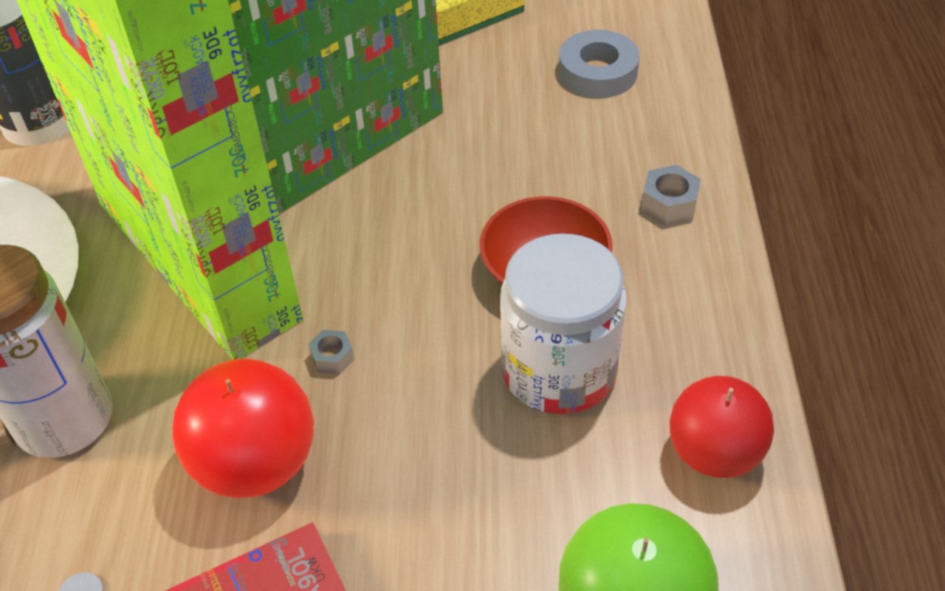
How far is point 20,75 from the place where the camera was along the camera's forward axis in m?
0.825

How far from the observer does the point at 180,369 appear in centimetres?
72.9

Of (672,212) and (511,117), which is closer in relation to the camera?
(672,212)

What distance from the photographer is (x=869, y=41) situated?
232.0 cm

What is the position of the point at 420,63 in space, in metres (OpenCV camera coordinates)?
(-0.039, -0.176, 0.831)

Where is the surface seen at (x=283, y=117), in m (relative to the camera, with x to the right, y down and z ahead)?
(-0.131, -0.124, 0.763)

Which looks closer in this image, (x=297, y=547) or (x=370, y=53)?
(x=297, y=547)

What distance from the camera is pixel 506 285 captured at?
0.643m

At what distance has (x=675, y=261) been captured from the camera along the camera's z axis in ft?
2.550

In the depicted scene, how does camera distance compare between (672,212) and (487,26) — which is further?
(487,26)

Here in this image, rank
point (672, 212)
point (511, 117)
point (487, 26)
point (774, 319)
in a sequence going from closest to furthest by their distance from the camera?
point (774, 319) < point (672, 212) < point (511, 117) < point (487, 26)

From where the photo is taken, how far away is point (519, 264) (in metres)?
0.651

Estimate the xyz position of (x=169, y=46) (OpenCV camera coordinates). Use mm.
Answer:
(-151, -124, 546)

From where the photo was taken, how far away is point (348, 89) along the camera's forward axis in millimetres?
792

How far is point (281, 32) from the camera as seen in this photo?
717mm

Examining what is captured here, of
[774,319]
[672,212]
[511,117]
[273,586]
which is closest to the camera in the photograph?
[273,586]

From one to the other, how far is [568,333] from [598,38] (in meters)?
0.370

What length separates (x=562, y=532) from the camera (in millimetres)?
644

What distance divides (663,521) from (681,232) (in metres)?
0.286

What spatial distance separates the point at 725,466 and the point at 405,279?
263mm

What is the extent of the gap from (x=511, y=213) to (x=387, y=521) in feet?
0.802

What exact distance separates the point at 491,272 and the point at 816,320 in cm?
124.7

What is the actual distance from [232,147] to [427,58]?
0.259m
